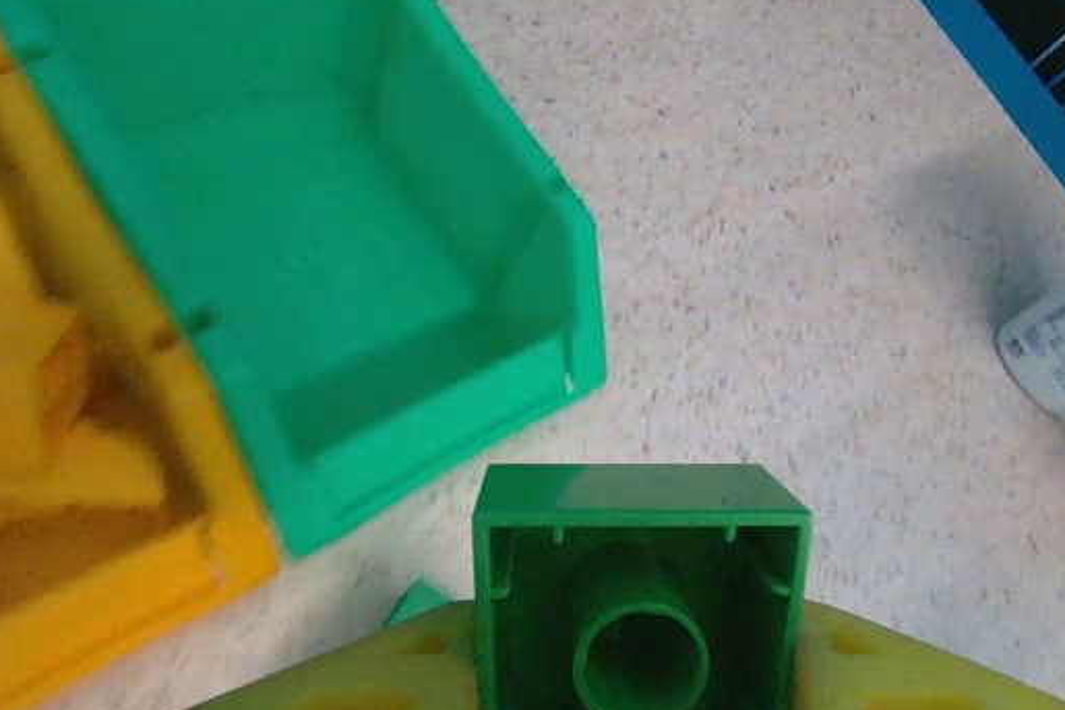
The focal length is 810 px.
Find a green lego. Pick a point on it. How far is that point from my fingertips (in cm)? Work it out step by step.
Where the fingertips would meet: at (633, 651), depth ≈ 9.3 cm
Green lego: at (637, 588), depth ≈ 7.6 cm
Ahead = object depth − fingertip depth = 7.6 − 9.3 = -1.7 cm
Right of the fingertips ≈ 0.0 cm
Down from the fingertips ≈ -1.2 cm
Straight-line distance = √(ahead² + right² + down²) = √((-1.7)² + 0.0² + (-1.2)²) = 2.1 cm
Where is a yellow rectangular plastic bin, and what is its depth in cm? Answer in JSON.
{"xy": [110, 568], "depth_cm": 19.8}
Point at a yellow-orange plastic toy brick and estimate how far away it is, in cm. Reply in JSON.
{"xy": [23, 350], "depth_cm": 19.8}
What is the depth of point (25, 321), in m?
0.21
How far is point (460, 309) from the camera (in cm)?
31.0
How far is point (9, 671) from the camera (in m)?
0.19
